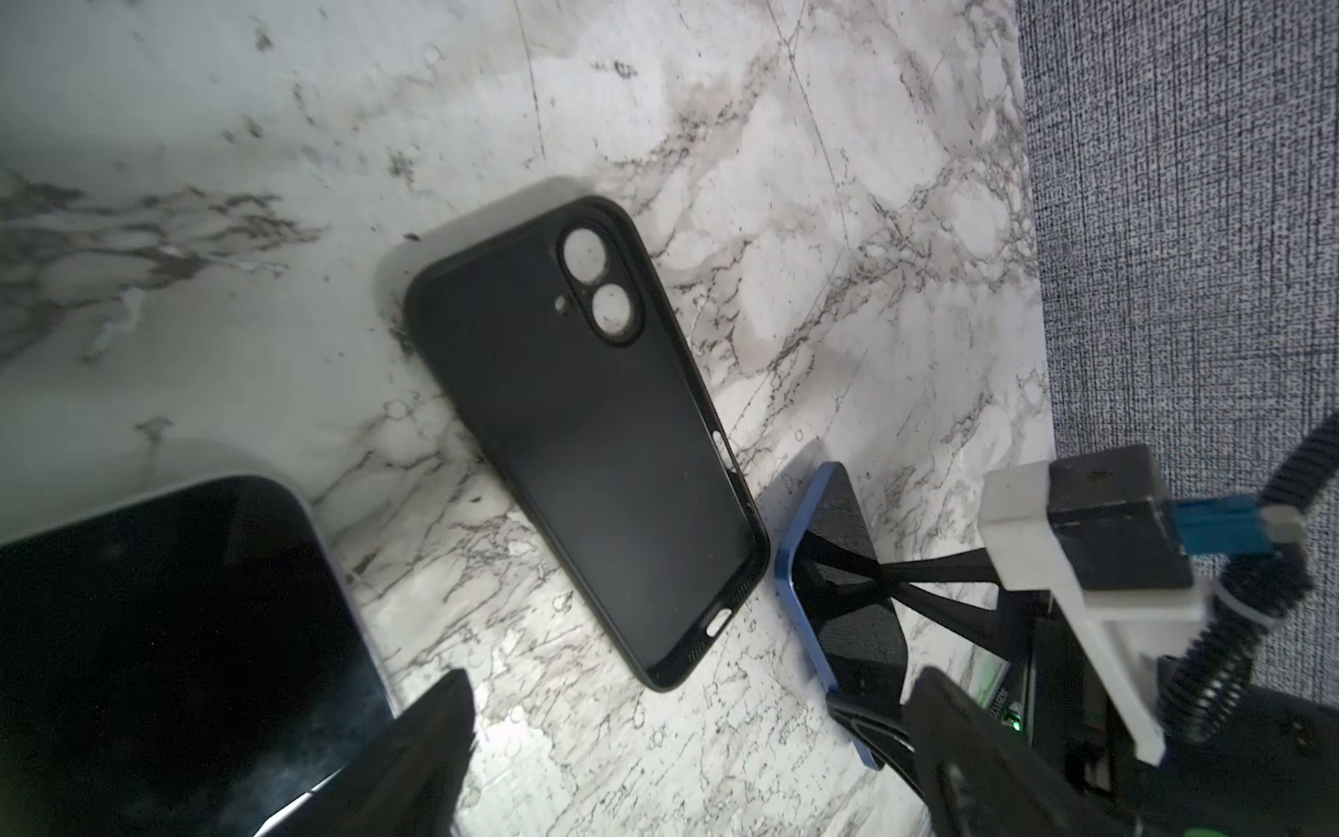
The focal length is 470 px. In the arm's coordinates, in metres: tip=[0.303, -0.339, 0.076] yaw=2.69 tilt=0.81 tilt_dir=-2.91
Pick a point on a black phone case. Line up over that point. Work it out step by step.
Black phone case: at (588, 413)
Spot straight below the gripper: (544, 605)
Gap right in the image ≈ 0.015 m
Gap up in the image ≈ 0.056 m
Image right, in the arm's axes = (cos(yaw), sin(yaw)) = (cos(2.69), sin(2.69)) = (-0.900, 0.436)
Image up, in the arm's axes = (-sin(yaw), cos(yaw)) = (-0.436, -0.900)
Move = gap right × image right + gap up × image up = 0.015 × (-0.900, 0.436) + 0.056 × (-0.436, -0.900) = (-0.038, -0.044) m
New position = tip + move = (0.303, -0.339) + (-0.038, -0.044) = (0.265, -0.383) m
Length of the move = √((-0.038)² + (-0.044)²) = 0.058 m
Lined up to begin with (within 0.02 m)? 0.058 ≥ 0.02, so no
